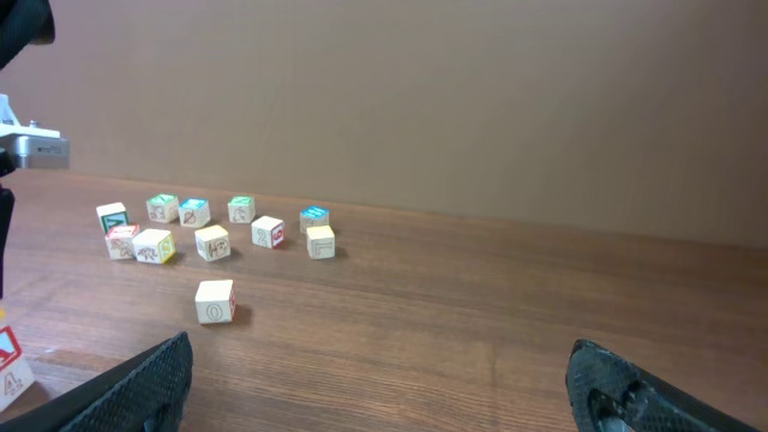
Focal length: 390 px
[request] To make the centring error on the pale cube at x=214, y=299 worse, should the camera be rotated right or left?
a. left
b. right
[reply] b. right
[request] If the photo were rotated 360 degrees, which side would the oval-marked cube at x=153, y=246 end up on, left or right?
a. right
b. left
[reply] b. left
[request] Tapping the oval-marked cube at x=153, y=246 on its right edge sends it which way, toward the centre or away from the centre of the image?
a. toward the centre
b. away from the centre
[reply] b. away from the centre
